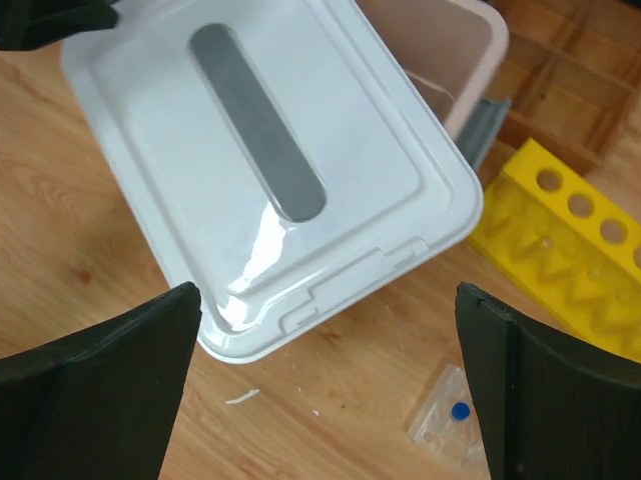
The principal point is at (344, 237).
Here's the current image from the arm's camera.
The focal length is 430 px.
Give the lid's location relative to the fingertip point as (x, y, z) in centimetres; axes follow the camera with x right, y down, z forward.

(-2.6, -6.0, 14.4)

